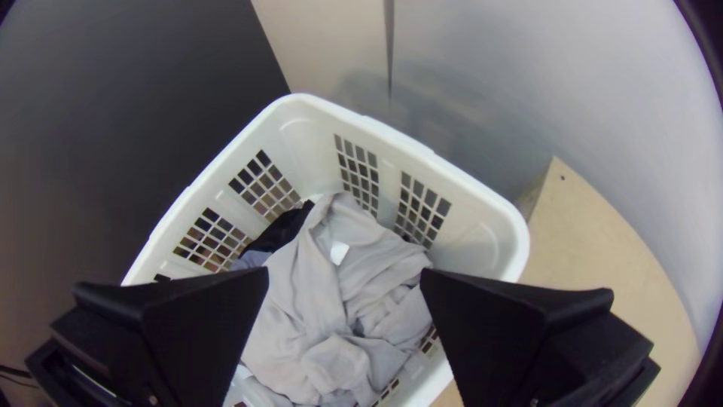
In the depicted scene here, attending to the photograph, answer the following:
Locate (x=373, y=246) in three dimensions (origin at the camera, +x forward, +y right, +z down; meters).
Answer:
(0.359, 0.042, 0.052)

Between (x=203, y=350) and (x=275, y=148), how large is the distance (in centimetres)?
39.1

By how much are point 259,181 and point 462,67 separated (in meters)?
0.429

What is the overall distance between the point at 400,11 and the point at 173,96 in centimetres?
72.6

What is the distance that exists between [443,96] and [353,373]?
0.533 m

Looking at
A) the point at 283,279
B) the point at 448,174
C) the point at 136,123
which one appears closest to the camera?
the point at 448,174

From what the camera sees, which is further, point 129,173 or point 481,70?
point 129,173

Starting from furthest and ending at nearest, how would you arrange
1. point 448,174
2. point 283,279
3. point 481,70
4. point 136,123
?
point 136,123 → point 481,70 → point 283,279 → point 448,174

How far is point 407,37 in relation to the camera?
433 mm

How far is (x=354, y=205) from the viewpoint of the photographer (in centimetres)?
38.8

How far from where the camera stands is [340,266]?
0.345 m

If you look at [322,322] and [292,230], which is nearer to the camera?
[322,322]

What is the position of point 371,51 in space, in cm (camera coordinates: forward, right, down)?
(53.7, 6.8, -37.4)

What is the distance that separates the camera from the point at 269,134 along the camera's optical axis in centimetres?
39.5

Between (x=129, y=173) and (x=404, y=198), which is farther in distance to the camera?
(x=129, y=173)

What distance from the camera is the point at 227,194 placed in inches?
15.37

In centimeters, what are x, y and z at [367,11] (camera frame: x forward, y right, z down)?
(43.8, 5.3, -42.1)

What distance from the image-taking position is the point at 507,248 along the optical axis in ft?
0.780

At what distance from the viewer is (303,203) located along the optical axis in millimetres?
515

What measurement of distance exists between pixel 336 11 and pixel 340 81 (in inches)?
9.88

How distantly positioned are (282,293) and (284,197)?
0.723 ft

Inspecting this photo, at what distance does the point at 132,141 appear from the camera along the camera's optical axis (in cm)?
62.4

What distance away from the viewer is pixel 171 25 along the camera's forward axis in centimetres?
50.2
